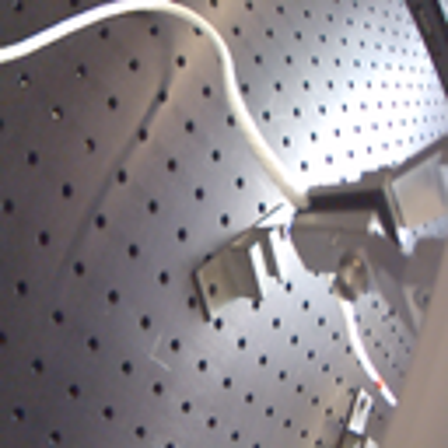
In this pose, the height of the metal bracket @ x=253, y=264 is 2.9 centimetres.
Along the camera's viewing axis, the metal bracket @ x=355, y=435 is 33.5 centimetres out.
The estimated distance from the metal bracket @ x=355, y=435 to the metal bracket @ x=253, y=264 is 20.4 centimetres.
